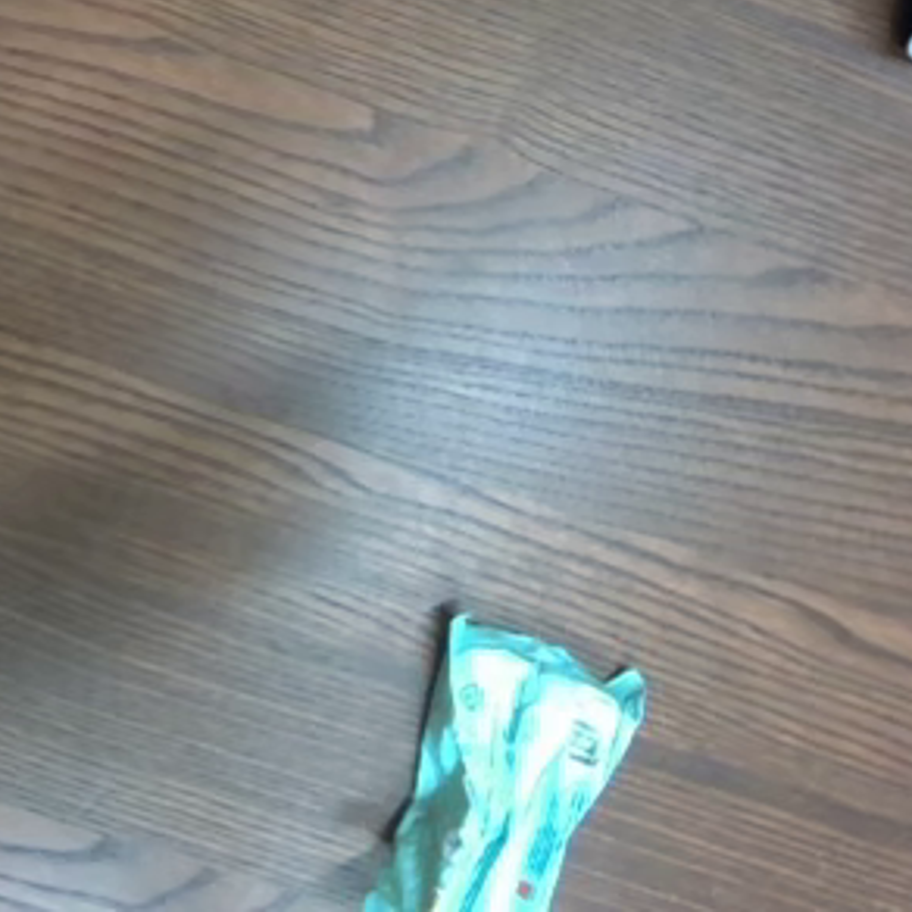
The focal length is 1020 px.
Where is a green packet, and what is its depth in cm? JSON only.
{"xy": [535, 726], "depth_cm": 35.1}
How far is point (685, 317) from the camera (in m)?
0.386
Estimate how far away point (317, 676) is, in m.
0.373
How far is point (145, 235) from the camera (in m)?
0.372
